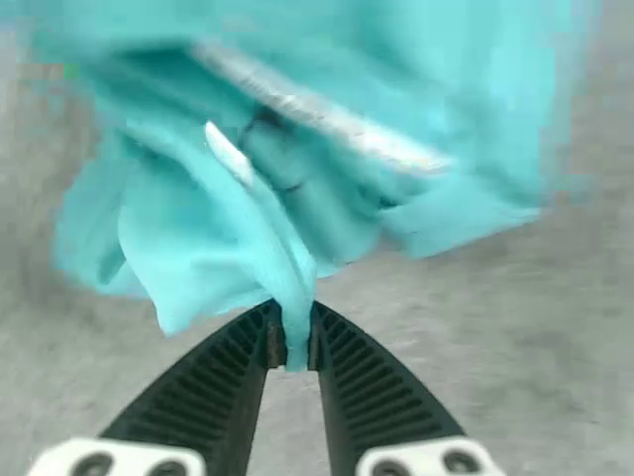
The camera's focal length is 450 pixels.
> Now determine: the spot at (50,142) or the spot at (73,398), which is farther from the camera?
the spot at (73,398)
> What is the direct line distance between the spot at (50,142) and the spot at (590,413)?
289 mm
> Estimate how far from the lens the spot at (590,413) is.
238 mm
> What's the camera's distance to the spot at (383,294)?
208 mm
> is the spot at (555,118) further away than 100 mm from cam
yep
> What is the depth value of the spot at (361,333)?
117 mm
> Estimate the camera's range to the spot at (317,58).
156 mm
> From the spot at (317,58), how far is the spot at (73,398)?
199 mm
